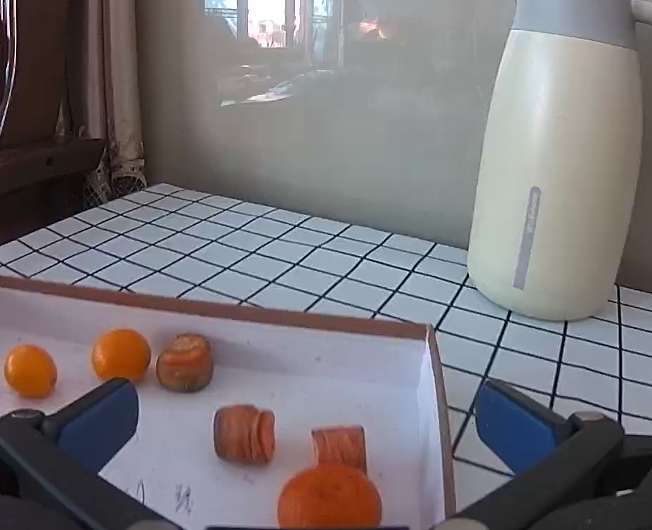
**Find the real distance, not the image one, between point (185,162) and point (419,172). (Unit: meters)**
0.338 meters

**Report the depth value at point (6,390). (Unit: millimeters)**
282 millimeters

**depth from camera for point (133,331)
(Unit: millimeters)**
303 millimeters

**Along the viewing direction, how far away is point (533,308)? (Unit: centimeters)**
39.2 centimeters

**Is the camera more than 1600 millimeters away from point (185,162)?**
nope

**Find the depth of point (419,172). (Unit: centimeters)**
56.0 centimeters

